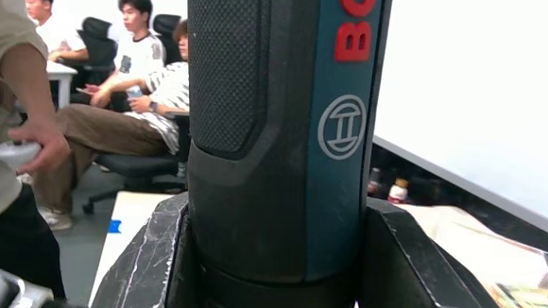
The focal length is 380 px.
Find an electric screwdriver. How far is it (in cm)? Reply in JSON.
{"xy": [288, 13], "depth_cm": 5.5}
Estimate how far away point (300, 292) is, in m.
0.071
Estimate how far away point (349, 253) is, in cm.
7.4
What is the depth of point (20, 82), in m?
0.654
